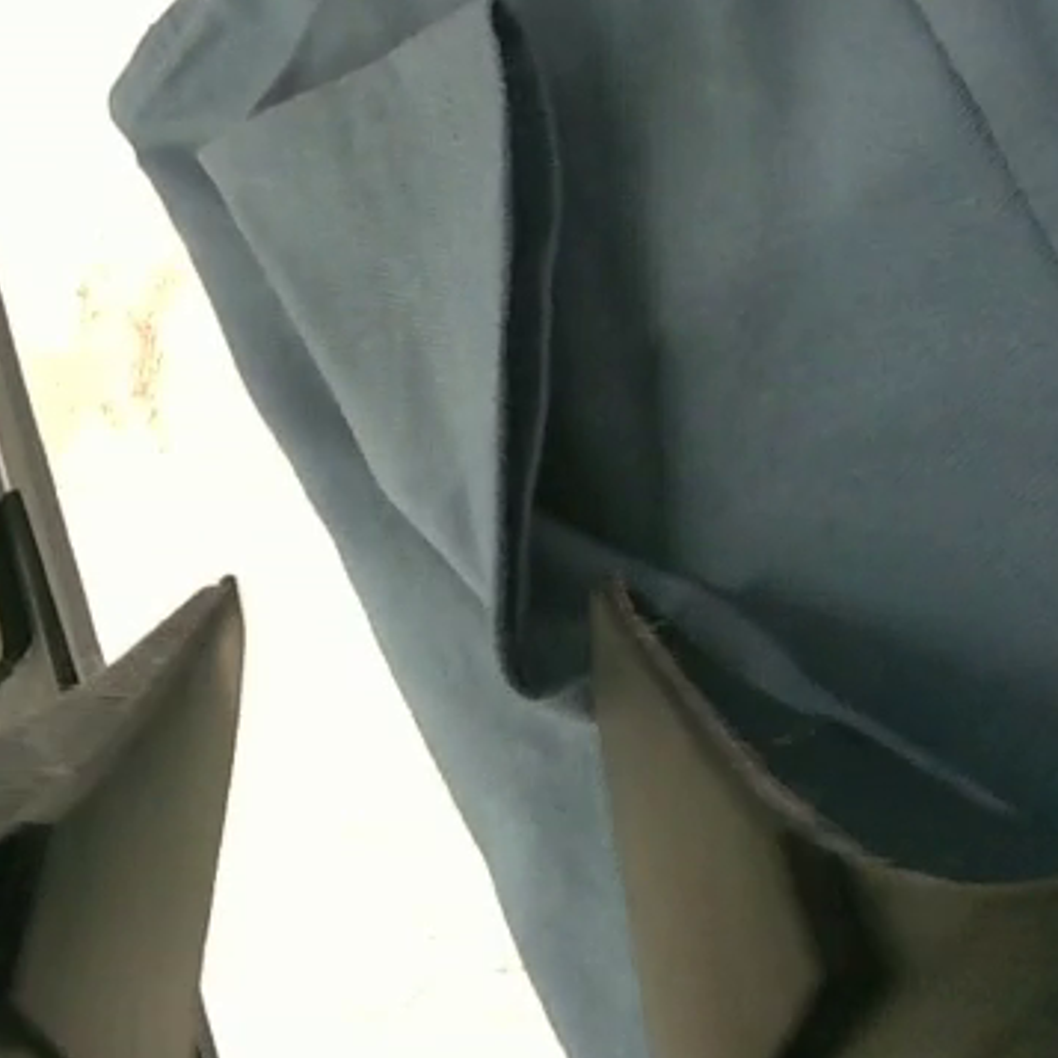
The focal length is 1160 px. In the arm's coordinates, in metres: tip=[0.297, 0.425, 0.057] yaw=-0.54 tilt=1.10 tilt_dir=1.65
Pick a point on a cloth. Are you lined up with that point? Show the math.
Cloth: at (786, 188)
Spot straight below the gripper: (564, 591)
Gap right in the picture ≈ 0.028 m
Gap up in the picture ≈ 0.055 m
Picture right, in the arm's axes = (cos(yaw), sin(yaw)) = (cos(-0.54), sin(-0.54)) = (0.858, -0.514)
Picture up, in the arm's axes = (-sin(yaw), cos(yaw)) = (0.514, 0.858)
Move = gap right · picture right + gap up · picture up = 0.028 · (0.858, -0.514) + 0.055 · (0.514, 0.858) = (0.052, 0.033) m
New position = tip + move = (0.297, 0.425) + (0.052, 0.033) = (0.349, 0.458) m
Distance to move = √(0.052² + 0.033²) = 0.062 m
Lined up (within 0.02 m)? 0.062 ≥ 0.02, so no
